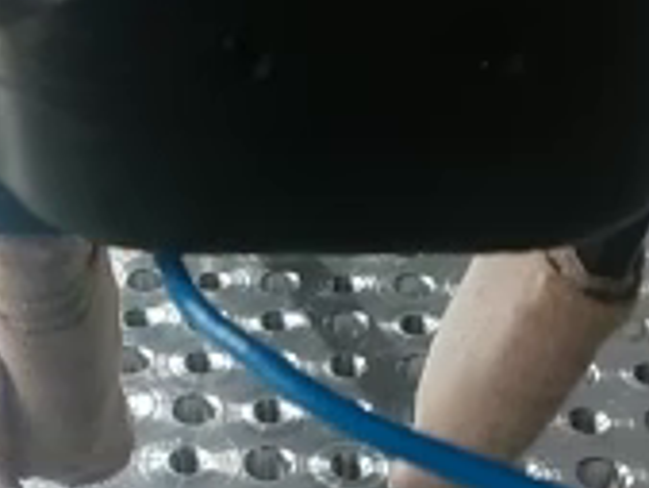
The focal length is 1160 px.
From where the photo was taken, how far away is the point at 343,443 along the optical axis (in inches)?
8.07

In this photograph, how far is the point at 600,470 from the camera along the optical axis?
7.94 inches

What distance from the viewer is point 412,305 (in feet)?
0.794

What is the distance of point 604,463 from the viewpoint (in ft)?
0.668

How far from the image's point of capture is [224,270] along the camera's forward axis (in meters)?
0.250

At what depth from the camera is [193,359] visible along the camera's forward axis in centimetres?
22.5
